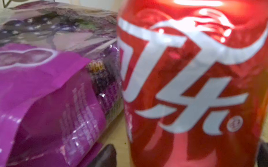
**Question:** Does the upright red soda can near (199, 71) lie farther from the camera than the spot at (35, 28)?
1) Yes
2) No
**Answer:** 2

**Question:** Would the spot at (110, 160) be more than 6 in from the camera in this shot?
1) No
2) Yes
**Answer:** 1

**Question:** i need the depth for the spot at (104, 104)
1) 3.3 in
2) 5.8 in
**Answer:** 2

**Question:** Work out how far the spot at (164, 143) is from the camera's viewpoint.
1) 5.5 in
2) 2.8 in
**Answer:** 2

